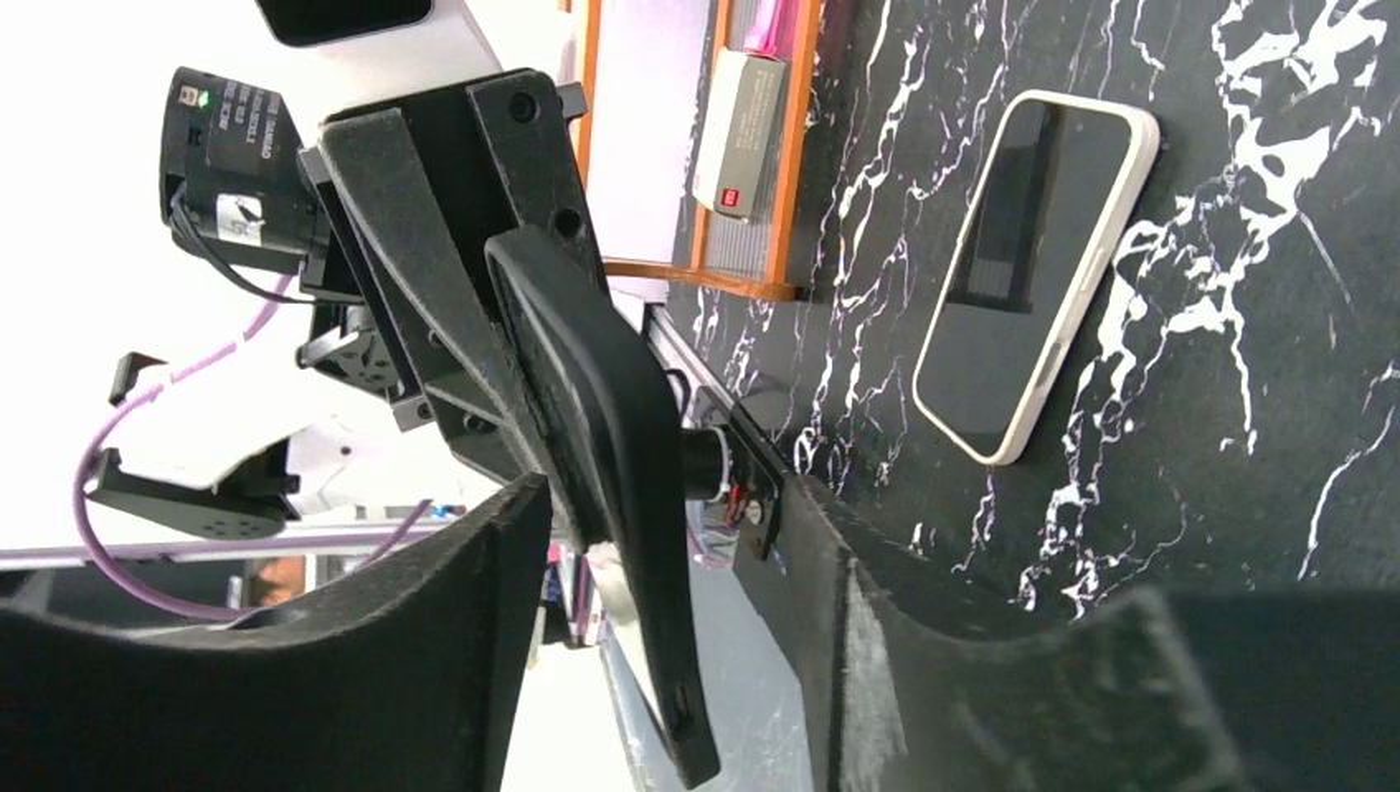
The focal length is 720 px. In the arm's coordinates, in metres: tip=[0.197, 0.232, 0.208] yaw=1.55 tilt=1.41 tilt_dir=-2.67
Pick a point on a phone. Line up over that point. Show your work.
Phone: at (1024, 248)
Going straight down, the gripper lands at: (1286, 495)
Gap right in the image ≈ -0.077 m
Gap up in the image ≈ 0.106 m
Image right, in the arm's axes = (cos(yaw), sin(yaw)) = (cos(1.55), sin(1.55)) = (0.021, 1.000)
Image up, in the arm's axes = (-sin(yaw), cos(yaw)) = (-1.000, 0.021)
Move = gap right · image right + gap up · image up = -0.077 · (0.021, 1.000) + 0.106 · (-1.000, 0.021) = (-0.108, -0.075) m
Goal = tip + move = (0.197, 0.232) + (-0.108, -0.075) = (0.089, 0.157) m
Distance to move = √((-0.108)² + (-0.075)²) = 0.131 m
Lined up already (within 0.02 m)? 0.131 ≥ 0.02, so no
